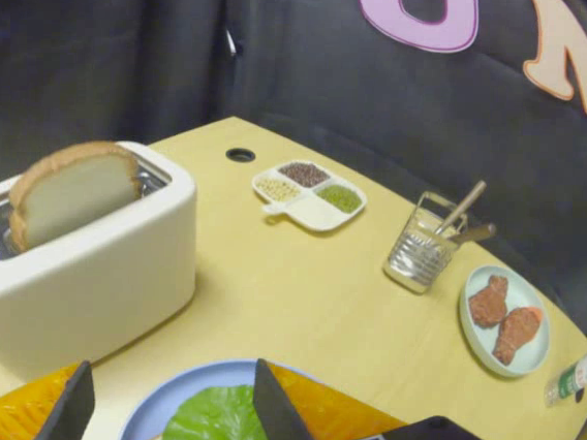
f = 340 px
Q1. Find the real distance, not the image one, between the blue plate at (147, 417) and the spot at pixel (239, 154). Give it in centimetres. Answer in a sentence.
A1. The spot at pixel (239, 154) lies at a distance from the blue plate at (147, 417) of about 54.0 cm.

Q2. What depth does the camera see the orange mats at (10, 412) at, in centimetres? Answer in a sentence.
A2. Seen from the camera, the orange mats at (10, 412) lies at a depth of 6.2 cm.

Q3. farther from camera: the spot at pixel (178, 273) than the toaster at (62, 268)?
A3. yes

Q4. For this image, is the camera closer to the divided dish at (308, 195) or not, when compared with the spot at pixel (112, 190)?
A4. no

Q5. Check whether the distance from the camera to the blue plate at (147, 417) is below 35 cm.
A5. yes

